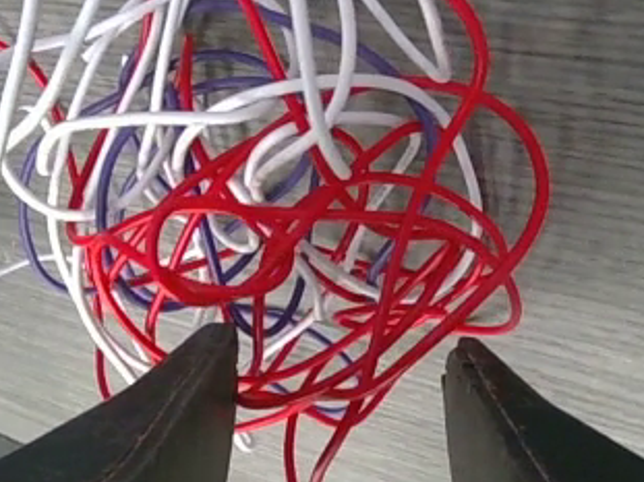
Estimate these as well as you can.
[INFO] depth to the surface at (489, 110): 13.7 cm
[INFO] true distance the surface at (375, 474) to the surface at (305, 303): 8.1 cm
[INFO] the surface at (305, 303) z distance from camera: 16.8 cm
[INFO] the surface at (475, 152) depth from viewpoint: 14.4 cm
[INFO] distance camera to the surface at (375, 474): 22.7 cm
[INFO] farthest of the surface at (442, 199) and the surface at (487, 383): The surface at (442, 199)
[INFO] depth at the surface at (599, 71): 12.4 cm
